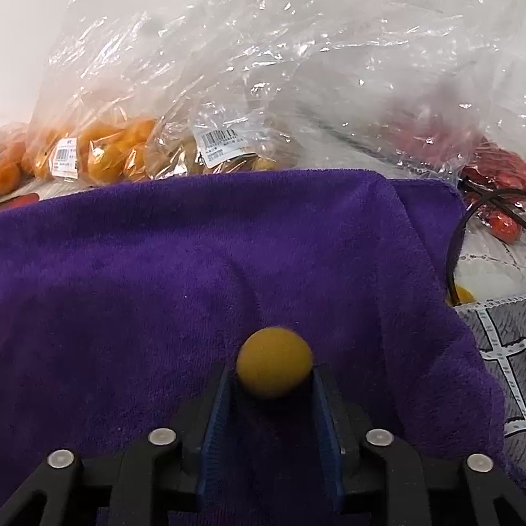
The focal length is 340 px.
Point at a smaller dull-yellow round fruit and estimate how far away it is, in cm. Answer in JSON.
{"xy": [274, 360], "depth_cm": 11.0}
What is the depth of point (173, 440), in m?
0.07
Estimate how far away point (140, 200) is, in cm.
18.4
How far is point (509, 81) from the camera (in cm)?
21.3
